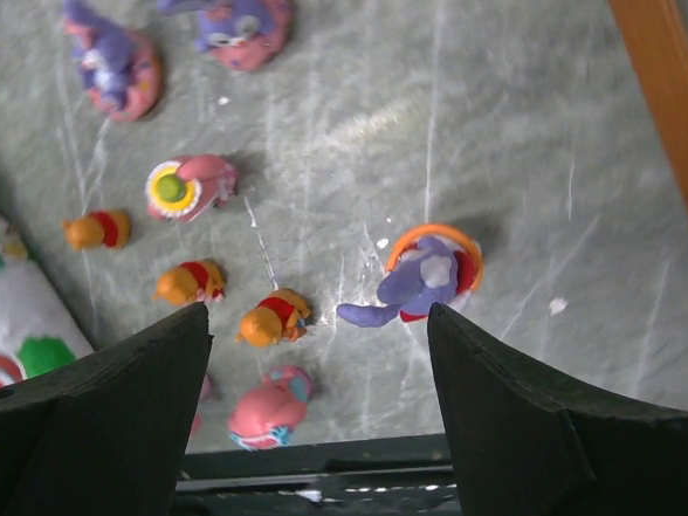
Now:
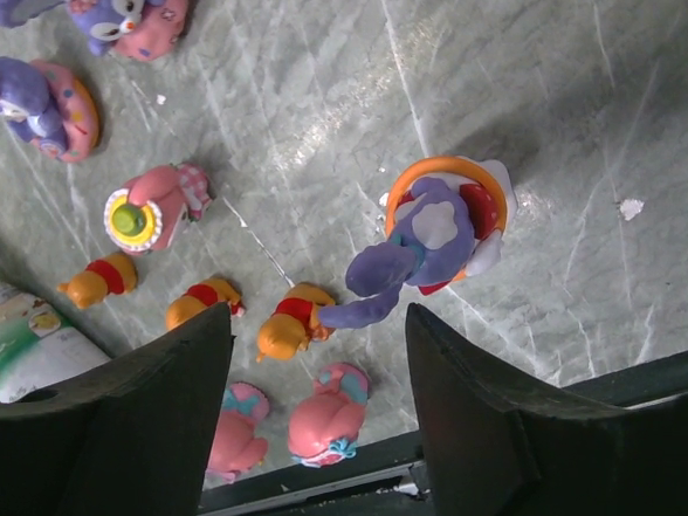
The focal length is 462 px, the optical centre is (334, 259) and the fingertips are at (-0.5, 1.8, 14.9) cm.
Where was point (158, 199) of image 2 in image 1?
[202, 180]
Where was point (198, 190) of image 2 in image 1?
[228, 183]
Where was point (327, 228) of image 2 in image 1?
[325, 250]
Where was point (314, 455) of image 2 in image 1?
[253, 436]
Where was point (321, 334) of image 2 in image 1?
[291, 335]
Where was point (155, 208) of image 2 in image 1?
[197, 187]
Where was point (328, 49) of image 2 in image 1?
[380, 117]
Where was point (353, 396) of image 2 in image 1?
[298, 396]
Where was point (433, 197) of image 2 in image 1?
[437, 251]
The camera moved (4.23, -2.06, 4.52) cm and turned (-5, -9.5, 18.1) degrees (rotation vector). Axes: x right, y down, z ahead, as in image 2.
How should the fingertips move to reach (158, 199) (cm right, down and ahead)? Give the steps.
Match in image 1: (202, 180)
Lens distortion: small
With the camera's turn undone = (202, 180) rotated by (5, 9.5, -18.1) degrees = (256, 175)
Disparity in x = 256 - 158 = 98 px
Pixels from centre = 256 - 334 = -78 px
Depth = (focal length * move right - pixels from centre * move ahead) / disparity = (462 * 4.23 - (-78) * 4.52) / 98 = (1954.26 - (-352.56)) / 98 = 2306.82 / 98 = 23.5 cm
Right of the camera = (x - centre x) * depth / focal length = (158 - 334) * 23.5 / 462 = -9.0 cm
Down from the camera = (y - centre y) * depth / focal length = (199 - 259) * 23.5 / 462 = -3.1 cm
Offset = (right, down, depth) - fingertips = (-9.0, -3.1, 23.5) - (-0.5, 1.8, 14.9) = (-8.5, -4.9, 8.6) cm
Between the fingers? no
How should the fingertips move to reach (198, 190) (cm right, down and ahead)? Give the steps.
Match in image 1: (228, 183)
Lens distortion: small
With the camera's turn undone = (228, 183) rotated by (5, 9.5, -18.1) degrees = (280, 169)
Disparity in x = 280 - 198 = 82 px
Pixels from centre = 280 - 334 = -54 px
Depth = (focal length * move right - pixels from centre * move ahead) / disparity = (462 * 4.23 - (-54) * 4.52) / 82 = (1954.26 - (-244.08)) / 82 = 2198.34 / 82 = 26.8 cm
Right of the camera = (x - centre x) * depth / focal length = (198 - 334) * 26.8 / 462 = -7.9 cm
Down from the camera = (y - centre y) * depth / focal length = (190 - 259) * 26.8 / 462 = -4.0 cm
Offset = (right, down, depth) - fingertips = (-7.9, -4.0, 26.8) - (-0.5, 1.8, 14.9) = (-7.4, -5.8, 11.9) cm
Between the fingers? no
